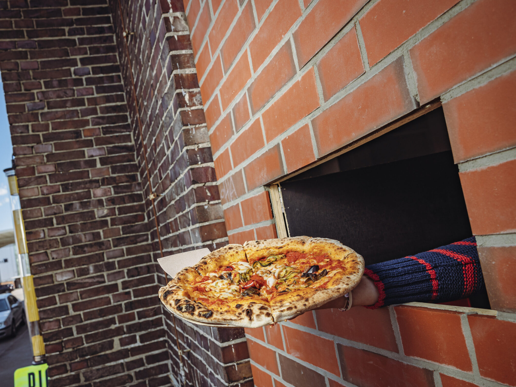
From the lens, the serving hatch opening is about 893mm away.
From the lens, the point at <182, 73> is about 1152mm away.
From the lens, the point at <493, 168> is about 466mm away.
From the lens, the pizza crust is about 548mm away.
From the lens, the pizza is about 655mm away.
